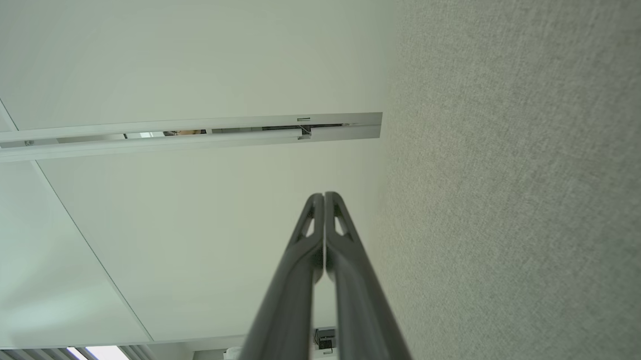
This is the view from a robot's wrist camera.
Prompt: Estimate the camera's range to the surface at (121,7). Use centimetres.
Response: 52.1

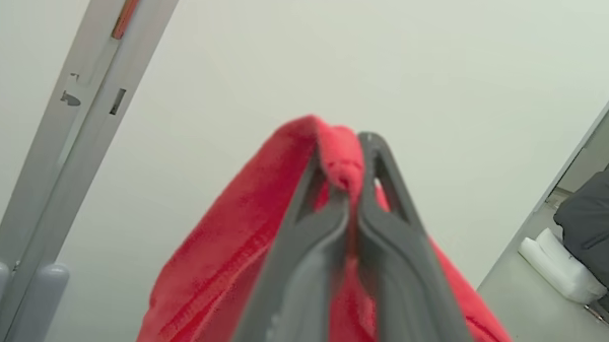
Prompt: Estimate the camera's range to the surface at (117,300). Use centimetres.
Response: 72.3

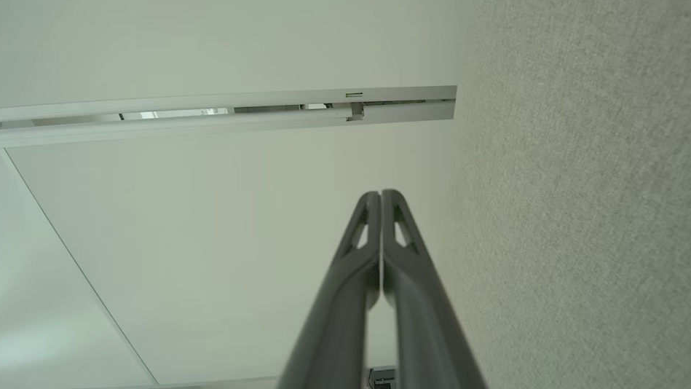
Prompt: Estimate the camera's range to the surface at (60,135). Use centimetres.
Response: 68.4

